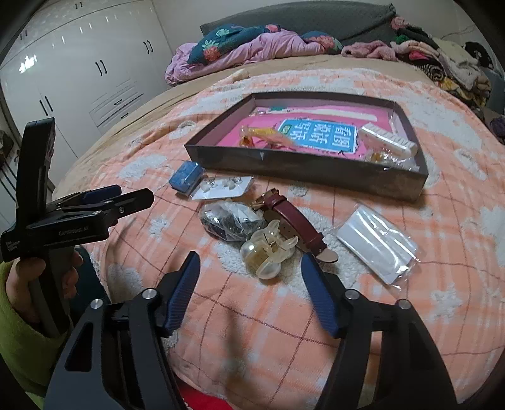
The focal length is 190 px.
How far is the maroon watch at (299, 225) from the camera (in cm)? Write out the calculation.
Real size ≈ 2.1 cm
Endpoints: (289, 237), (306, 218)
Apparent size = √((306 - 289)² + (237 - 218)²) = 25 px
Depth = focal length · real size / apparent size = 190 · 2.1 / 25 = 16.0 cm
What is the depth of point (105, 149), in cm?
63.4
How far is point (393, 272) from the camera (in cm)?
11.5
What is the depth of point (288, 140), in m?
0.24
